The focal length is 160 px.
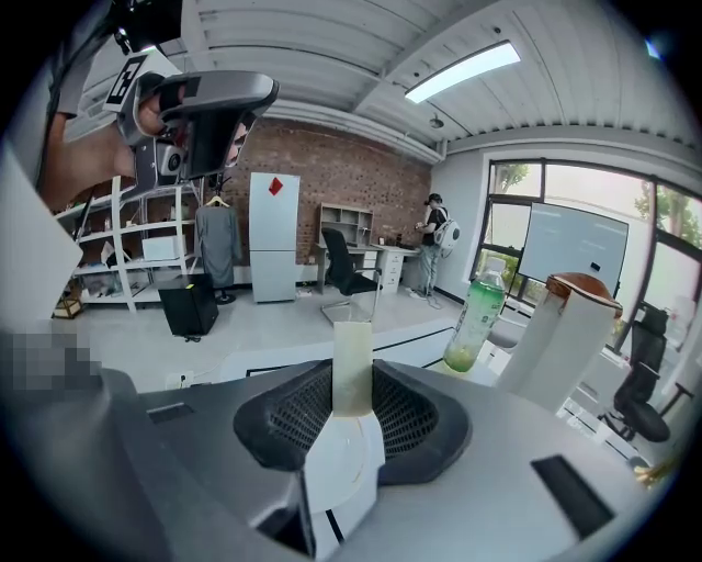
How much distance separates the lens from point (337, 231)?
4.657 ft

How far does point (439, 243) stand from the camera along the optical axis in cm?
223.1

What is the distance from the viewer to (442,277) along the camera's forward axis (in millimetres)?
3021

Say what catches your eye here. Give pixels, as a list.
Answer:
- brown lid (588, 287)

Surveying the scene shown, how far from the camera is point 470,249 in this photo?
249.6cm

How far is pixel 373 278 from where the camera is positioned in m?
2.82

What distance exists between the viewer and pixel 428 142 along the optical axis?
249.7cm

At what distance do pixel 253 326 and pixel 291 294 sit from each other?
0.66 m

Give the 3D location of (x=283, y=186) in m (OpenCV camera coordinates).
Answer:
(-0.742, -1.042, 1.586)

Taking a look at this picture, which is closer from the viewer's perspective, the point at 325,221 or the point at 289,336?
the point at 289,336

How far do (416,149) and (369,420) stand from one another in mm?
3450

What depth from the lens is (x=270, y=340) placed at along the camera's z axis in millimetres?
1421

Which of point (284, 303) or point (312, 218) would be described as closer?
point (284, 303)

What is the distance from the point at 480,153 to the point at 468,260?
1927 millimetres

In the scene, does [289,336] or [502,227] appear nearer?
[289,336]

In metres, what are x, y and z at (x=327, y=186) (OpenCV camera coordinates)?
(-0.375, -1.479, 2.343)

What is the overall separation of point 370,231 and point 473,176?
2111mm

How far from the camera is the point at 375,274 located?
2.81m
